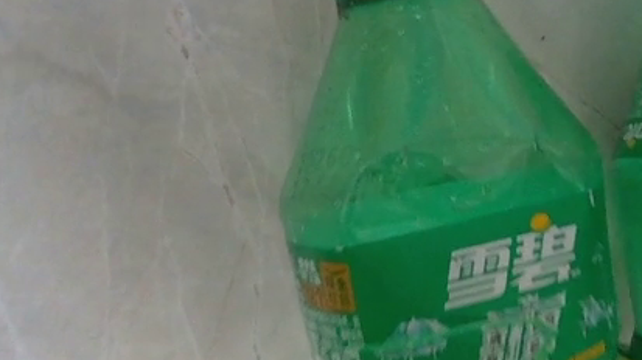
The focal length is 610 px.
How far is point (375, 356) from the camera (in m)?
0.101
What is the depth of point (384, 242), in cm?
9.6
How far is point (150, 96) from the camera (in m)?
0.133
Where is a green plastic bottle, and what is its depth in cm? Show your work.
Position in the image: (445, 202)
Endpoints: (296, 269), (607, 240)
Span in pixels = sqrt((607 - 296)**2 + (269 - 240)**2) = 312 px
Actual span ~ 5.4 cm
Depth = focal length * actual span / span in pixels = 610 * 5.4 / 312 = 10.6 cm
